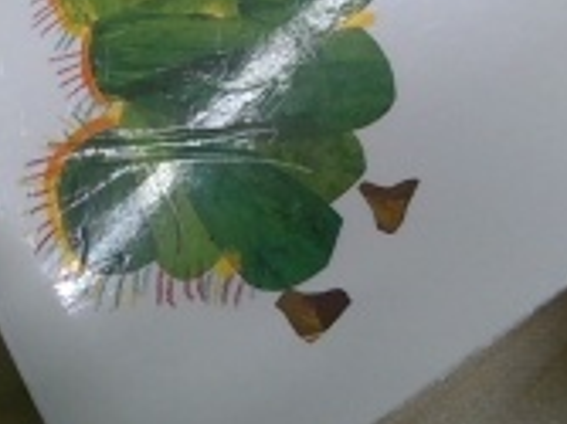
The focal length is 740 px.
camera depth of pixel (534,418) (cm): 10.1
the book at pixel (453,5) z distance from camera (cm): 8.3
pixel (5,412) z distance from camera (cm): 10.0
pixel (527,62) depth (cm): 8.0
